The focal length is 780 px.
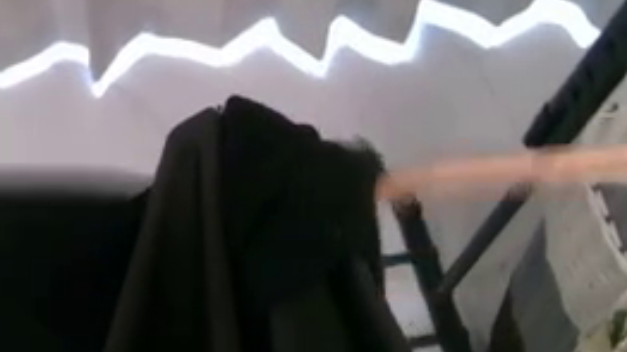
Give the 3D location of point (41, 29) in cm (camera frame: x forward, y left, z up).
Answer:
(139.6, 50.7, 27.4)

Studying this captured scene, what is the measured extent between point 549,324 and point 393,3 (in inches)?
29.55

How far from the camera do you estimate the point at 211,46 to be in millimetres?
1509

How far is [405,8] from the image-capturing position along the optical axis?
5.116 ft

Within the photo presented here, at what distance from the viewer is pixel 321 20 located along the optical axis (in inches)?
59.61

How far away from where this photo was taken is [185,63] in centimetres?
148.6

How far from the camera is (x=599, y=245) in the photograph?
2.976 feet

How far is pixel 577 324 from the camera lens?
0.96 metres

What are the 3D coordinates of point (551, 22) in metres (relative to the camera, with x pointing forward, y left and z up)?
(1.715, -0.477, 0.316)

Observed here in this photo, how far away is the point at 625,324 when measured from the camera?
852 mm

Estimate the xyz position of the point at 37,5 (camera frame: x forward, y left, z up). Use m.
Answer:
(1.352, 0.500, 0.310)

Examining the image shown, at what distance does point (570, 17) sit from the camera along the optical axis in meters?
1.73

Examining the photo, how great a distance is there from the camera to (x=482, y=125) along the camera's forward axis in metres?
1.54
